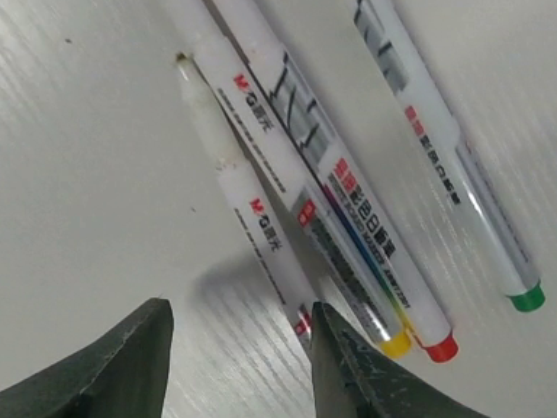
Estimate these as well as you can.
<question>Which is horizontally closer to the image's right edge, the green cap seen at (531,301) or the yellow cap seen at (399,344)?
(A) the yellow cap
(B) the green cap</question>
<answer>B</answer>
<question>On which side of the green cap seen at (531,301), right or left as the camera sees it, should a brace go so it doesn't tip when the gripper pushes it sideways?
(A) right
(B) left</question>
<answer>A</answer>
<question>Suppose the yellow cap seen at (399,344) moved straight down the image without any sideways drift. Would it end up in the left half of the frame?
(A) yes
(B) no</question>
<answer>B</answer>
